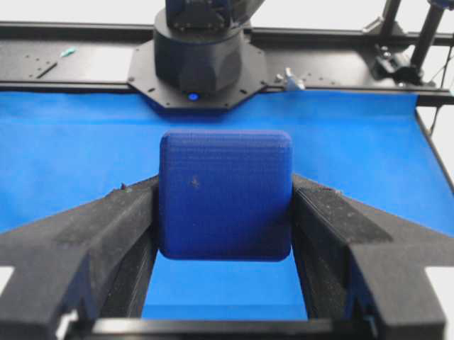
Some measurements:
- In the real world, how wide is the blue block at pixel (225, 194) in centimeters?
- About 4.2 cm.
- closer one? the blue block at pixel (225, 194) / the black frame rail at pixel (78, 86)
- The blue block.
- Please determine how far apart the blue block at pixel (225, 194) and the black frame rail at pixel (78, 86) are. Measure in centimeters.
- About 54.0 cm.
